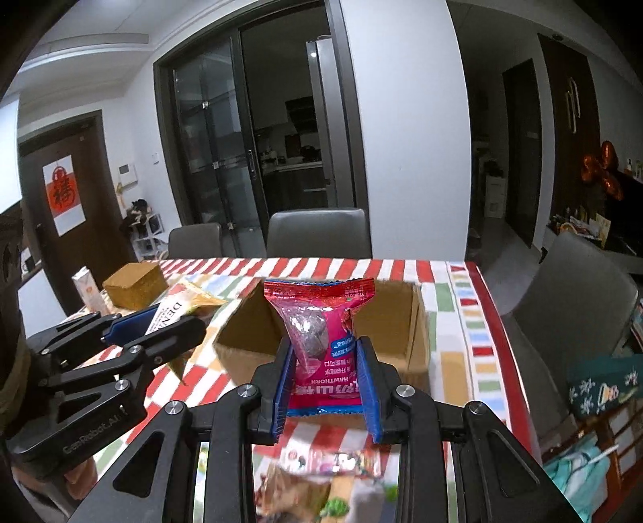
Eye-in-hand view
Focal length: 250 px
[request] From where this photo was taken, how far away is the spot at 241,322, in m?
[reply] Roughly 0.315 m
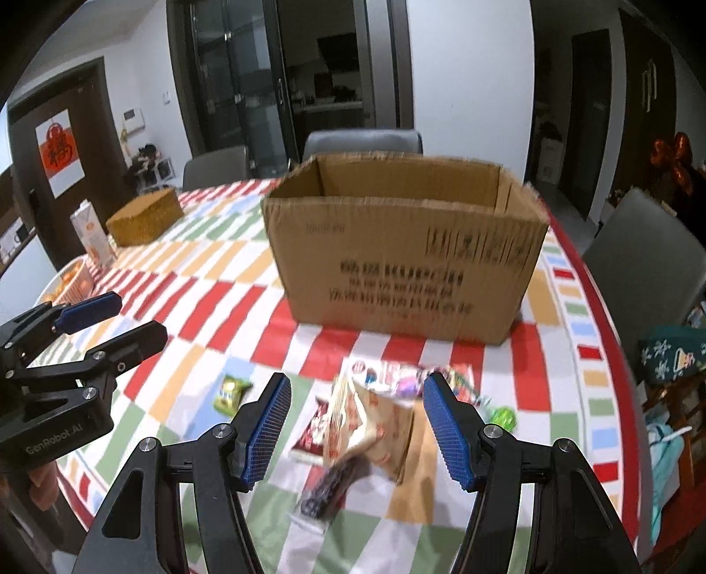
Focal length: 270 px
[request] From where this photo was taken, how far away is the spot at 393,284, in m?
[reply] Roughly 0.229 m
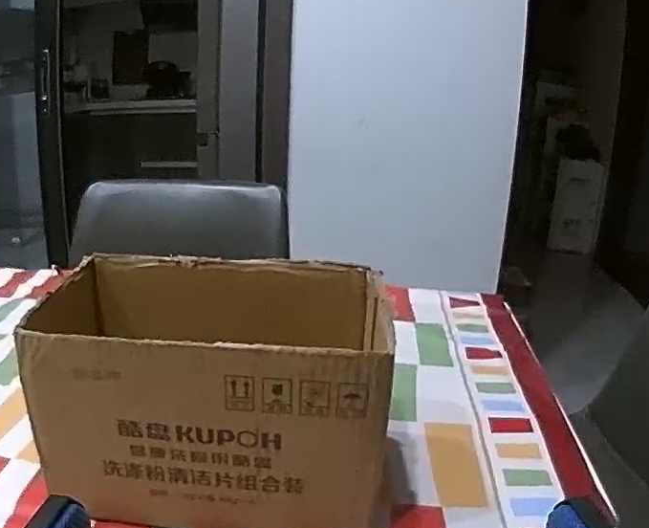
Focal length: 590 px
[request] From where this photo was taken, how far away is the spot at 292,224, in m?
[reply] Roughly 1.590 m
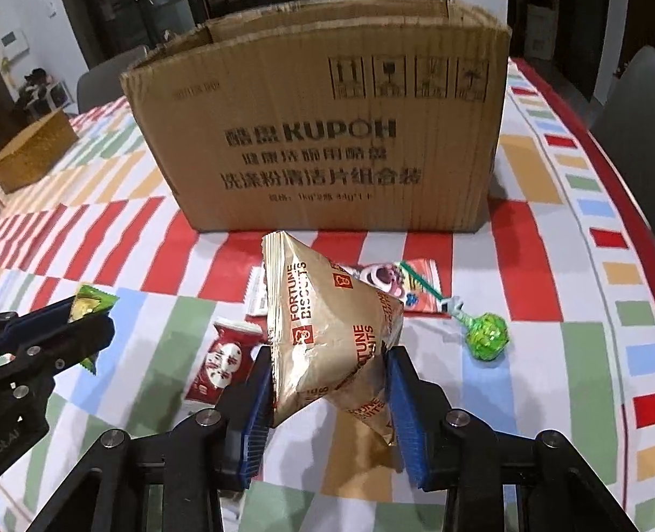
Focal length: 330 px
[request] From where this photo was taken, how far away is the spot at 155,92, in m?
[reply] Roughly 0.163 m
